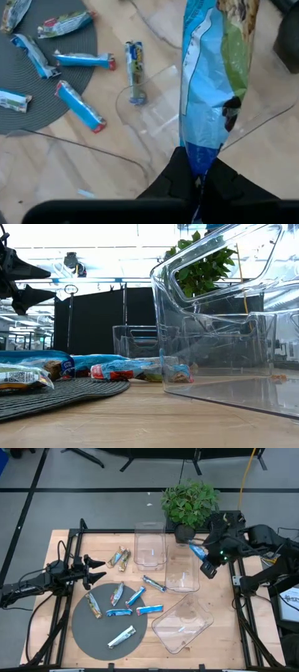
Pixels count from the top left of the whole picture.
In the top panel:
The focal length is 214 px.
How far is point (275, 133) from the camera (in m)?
0.410
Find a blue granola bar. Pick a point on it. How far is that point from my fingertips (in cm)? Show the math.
Where the fingertips would meet: at (191, 155), depth ≈ 10.9 cm
Blue granola bar: at (213, 79), depth ≈ 7.2 cm
Ahead = object depth - fingertip depth = 7.2 - 10.9 = -3.7 cm
Right of the fingertips ≈ 0.4 cm
Down from the fingertips ≈ -3.2 cm
Total distance = √(ahead² + right² + down²) = √((-3.7)² + 0.4² + (-3.2)²) = 4.9 cm
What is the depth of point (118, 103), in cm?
44.5
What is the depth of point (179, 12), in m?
0.459
